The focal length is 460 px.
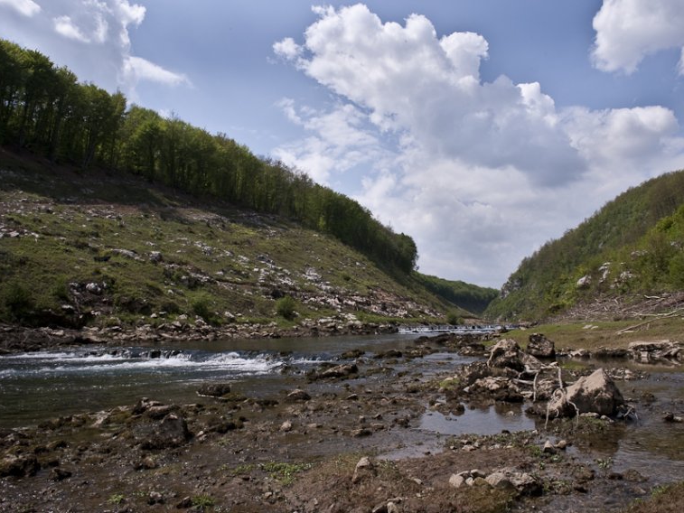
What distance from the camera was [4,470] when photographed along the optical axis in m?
13.3

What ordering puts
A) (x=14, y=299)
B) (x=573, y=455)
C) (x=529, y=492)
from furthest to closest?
(x=14, y=299), (x=573, y=455), (x=529, y=492)

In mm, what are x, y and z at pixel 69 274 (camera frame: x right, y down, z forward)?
(-33226, 2165, 55102)

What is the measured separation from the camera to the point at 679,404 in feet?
63.6

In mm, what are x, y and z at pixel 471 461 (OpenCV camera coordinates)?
(3675, 5857, 12993)

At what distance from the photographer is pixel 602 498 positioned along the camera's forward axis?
10.3m

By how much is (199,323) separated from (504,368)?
42.8 metres

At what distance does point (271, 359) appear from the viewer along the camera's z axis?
40.5 m

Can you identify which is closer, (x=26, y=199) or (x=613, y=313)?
(x=613, y=313)

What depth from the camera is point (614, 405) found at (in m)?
17.4

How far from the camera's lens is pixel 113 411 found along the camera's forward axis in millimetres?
20963

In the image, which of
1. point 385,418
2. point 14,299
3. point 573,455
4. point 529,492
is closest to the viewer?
point 529,492

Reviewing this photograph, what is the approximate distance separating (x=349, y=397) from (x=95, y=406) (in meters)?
12.8

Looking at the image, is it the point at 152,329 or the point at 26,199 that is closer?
the point at 152,329

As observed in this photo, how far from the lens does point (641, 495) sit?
407 inches

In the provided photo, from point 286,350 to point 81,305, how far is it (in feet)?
85.1

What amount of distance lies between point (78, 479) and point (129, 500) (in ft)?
9.30

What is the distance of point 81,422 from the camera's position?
759 inches

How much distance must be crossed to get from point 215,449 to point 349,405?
796cm

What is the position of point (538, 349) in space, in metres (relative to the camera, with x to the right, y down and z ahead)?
(15.49, 7.34, 36.14)

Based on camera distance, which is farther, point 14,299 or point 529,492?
point 14,299

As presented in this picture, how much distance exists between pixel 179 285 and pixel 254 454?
55.9 metres

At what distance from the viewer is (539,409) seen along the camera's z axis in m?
19.2
